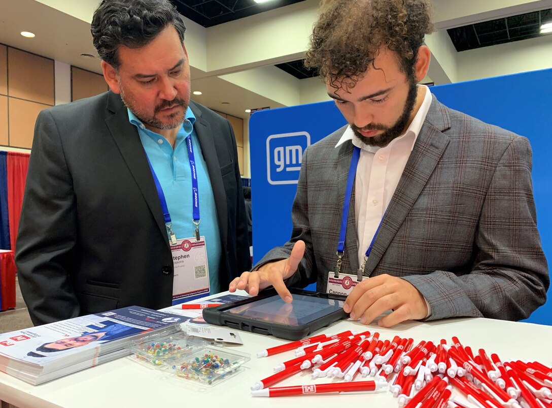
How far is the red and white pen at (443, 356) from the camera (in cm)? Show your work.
Opposite edges: (444, 339), (441, 373)
Real size across the line of sight ~ 5.6 cm
Size in the image = sqrt((444 - 441)**2 + (373 - 339)**2) = 34 px
Focal length ~ 410 px
Distance = focal length * real size / size in the image = 410 * 5.6 / 34 = 67.5 cm
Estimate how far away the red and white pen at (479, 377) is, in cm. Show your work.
Opposite edges: (448, 349), (514, 407)
Real size across the line of sight ~ 12.7 cm
Size in the image = sqrt((514 - 448)**2 + (407 - 349)**2) = 88 px
Distance = focal length * real size / size in the image = 410 * 12.7 / 88 = 59.2 cm
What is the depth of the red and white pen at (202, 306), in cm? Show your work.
Opposite edges: (181, 305), (223, 303)
Real size across the line of sight ~ 11.4 cm
Size in the image = sqrt((223 - 181)**2 + (305 - 303)**2) = 42 px
Distance = focal length * real size / size in the image = 410 * 11.4 / 42 = 111.3 cm
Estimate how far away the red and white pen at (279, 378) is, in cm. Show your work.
Opposite edges: (251, 390), (300, 366)
Real size across the line of sight ~ 8.6 cm
Size in the image = sqrt((300 - 251)**2 + (390 - 366)**2) = 55 px
Distance = focal length * real size / size in the image = 410 * 8.6 / 55 = 64.1 cm
